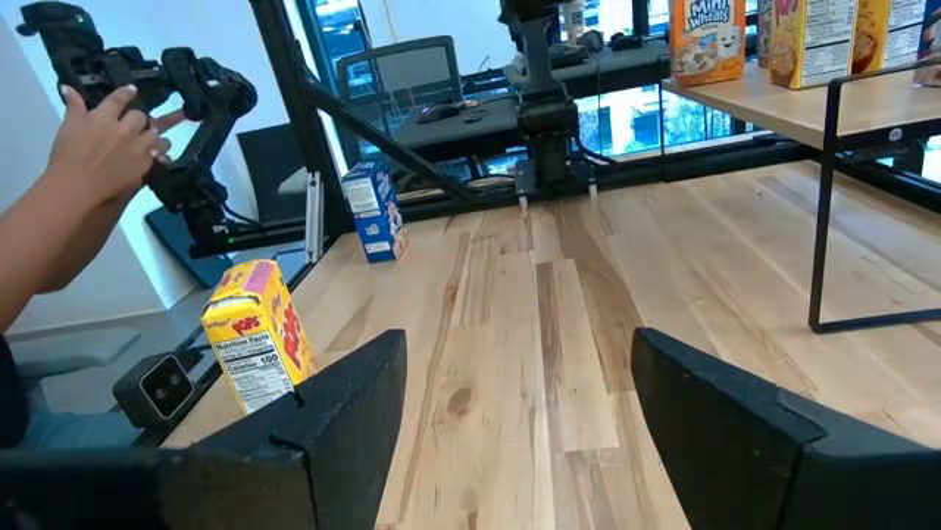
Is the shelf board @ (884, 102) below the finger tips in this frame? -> No
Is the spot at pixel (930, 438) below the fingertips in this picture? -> Yes
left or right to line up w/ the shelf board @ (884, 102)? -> Right
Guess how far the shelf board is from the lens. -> 34 cm
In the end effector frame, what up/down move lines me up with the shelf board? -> Up by 5 cm
